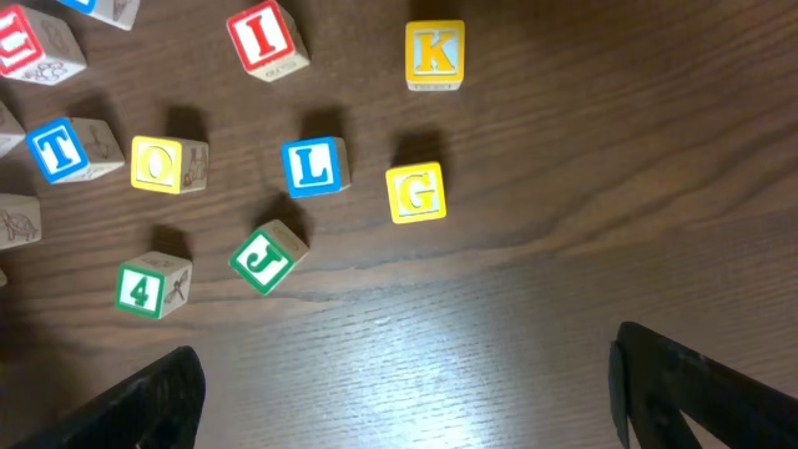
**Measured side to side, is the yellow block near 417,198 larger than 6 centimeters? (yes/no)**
No.

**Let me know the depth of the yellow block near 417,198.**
~22.1 centimeters.

